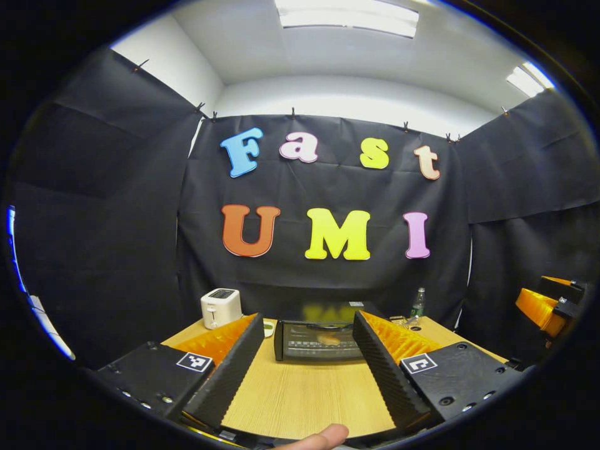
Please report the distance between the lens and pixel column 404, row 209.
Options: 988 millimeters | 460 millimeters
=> 988 millimeters
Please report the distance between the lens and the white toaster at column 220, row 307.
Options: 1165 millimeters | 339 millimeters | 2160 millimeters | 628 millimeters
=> 628 millimeters
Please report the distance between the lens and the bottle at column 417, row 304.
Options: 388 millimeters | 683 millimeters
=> 683 millimeters
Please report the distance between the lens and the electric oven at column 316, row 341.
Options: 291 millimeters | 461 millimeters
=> 461 millimeters
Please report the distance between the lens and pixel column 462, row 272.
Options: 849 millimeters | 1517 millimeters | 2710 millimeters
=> 849 millimeters
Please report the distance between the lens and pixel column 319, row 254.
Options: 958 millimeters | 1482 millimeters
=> 958 millimeters
